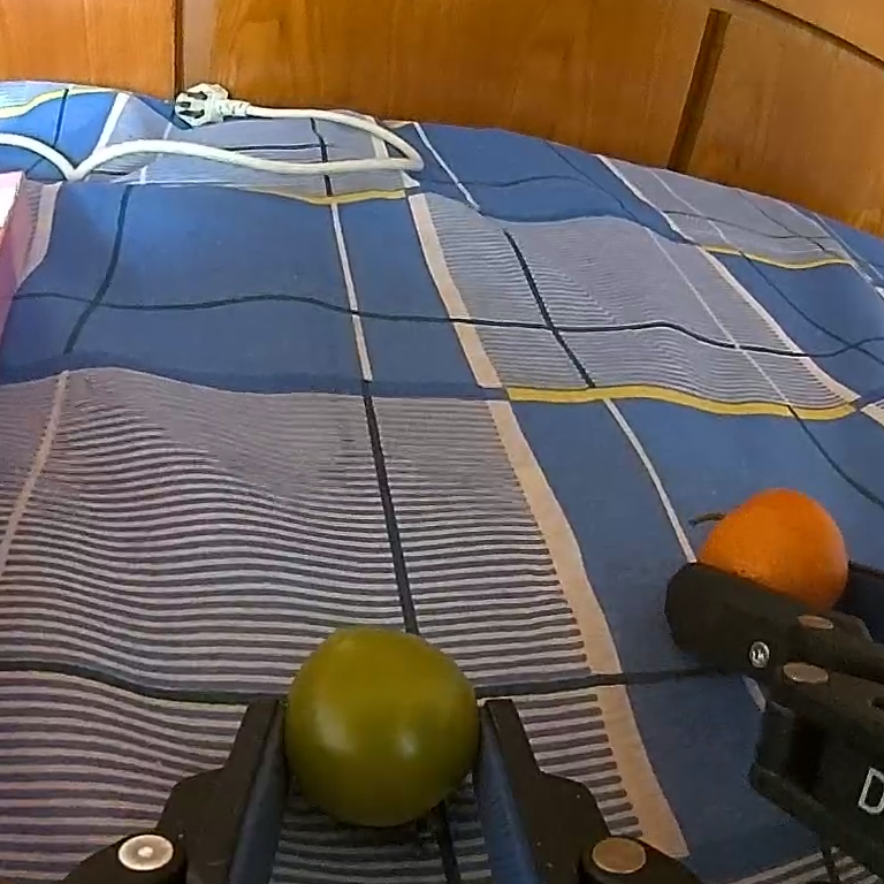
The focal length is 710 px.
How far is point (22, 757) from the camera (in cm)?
11.5
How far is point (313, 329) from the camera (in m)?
0.235
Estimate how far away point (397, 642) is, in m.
0.115
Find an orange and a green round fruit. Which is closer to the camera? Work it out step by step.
Orange: at (776, 543), depth ≈ 14.0 cm
Green round fruit: at (381, 745), depth ≈ 10.4 cm
Compare the depths: 10.4 < 14.0
Closer to the camera: green round fruit
